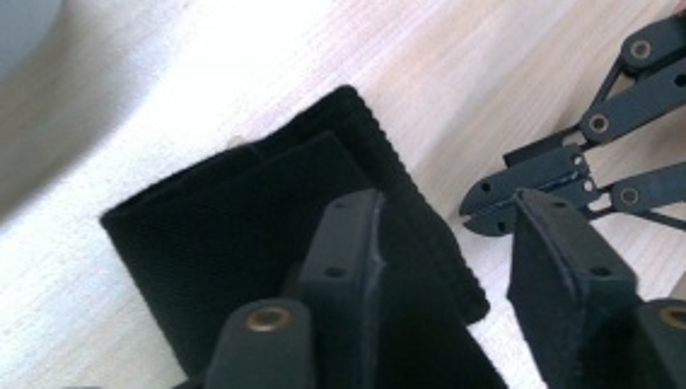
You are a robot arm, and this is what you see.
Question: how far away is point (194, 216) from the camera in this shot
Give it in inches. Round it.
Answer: 5in

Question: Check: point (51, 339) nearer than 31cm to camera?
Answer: yes

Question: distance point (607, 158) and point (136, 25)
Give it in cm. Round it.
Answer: 17cm

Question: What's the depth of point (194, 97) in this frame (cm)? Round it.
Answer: 16cm

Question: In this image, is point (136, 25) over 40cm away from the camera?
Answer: no

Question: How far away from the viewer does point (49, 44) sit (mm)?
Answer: 148mm

